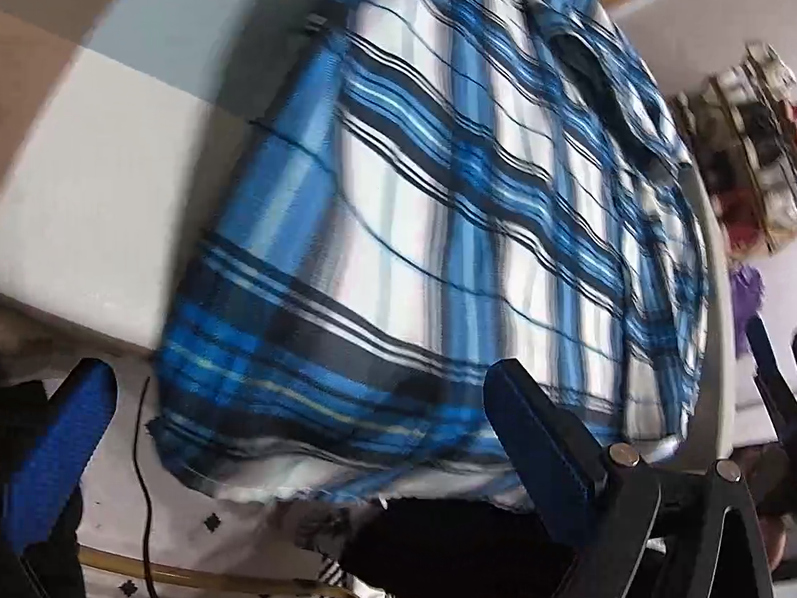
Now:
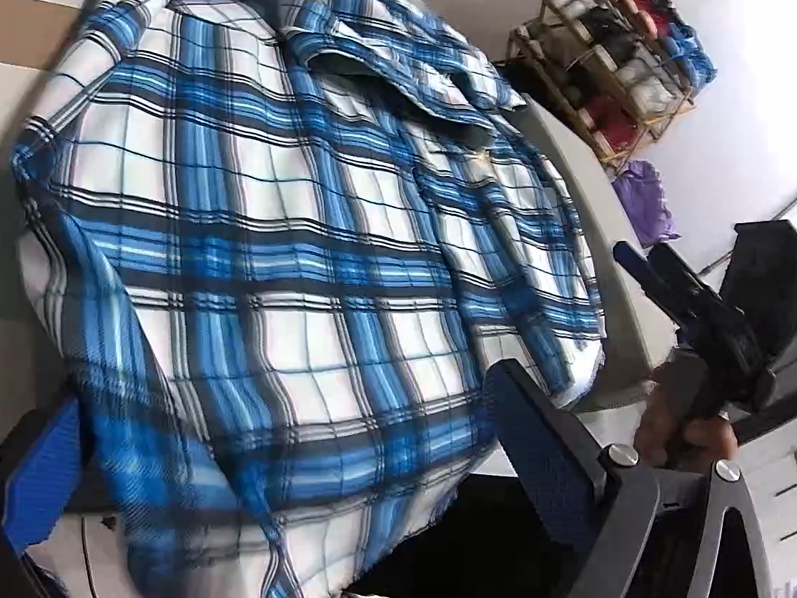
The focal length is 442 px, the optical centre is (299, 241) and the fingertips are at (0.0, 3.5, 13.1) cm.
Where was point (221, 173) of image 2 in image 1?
[485, 94]
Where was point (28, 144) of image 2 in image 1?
out of view
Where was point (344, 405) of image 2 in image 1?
[543, 367]
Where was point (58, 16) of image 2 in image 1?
out of view
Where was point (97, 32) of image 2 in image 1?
out of view
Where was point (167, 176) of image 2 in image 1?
[443, 73]
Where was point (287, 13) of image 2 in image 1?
out of view
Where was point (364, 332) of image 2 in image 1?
[566, 304]
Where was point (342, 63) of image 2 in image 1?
[573, 52]
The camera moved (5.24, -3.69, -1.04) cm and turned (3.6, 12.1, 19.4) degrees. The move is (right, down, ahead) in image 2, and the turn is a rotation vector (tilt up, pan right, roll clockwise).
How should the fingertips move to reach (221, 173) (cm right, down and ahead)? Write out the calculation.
Same point in image 1: (485, 94)
Lens distortion: too large to triangulate
Depth ≈ 18.5 cm
Right of the camera = (x - centre x) × depth / focal length = (221 - 299) × 18.5 / 442 = -3.3 cm
Down from the camera = (y - centre y) × depth / focal length = (173 - 241) × 18.5 / 442 = -2.8 cm
From the fingertips = (right, down, depth) - fingertips = (-3.3, -2.8, 18.5) - (0.0, 3.5, 13.1) = (-3.3, -6.3, 5.4) cm
Between the fingers? no
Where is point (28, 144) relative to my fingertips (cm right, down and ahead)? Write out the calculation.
Same point in image 1: out of view, so can't triangulate
Depth ≈ 12.4 cm
Right of the camera ≈ -9.0 cm
Down from the camera ≈ -3.2 cm
From the fingertips = (right, down, depth) - fingertips = (-9.0, -3.2, 12.4) - (0.0, 3.5, 13.1) = (-9.0, -6.7, -0.7) cm
Between the fingers? no
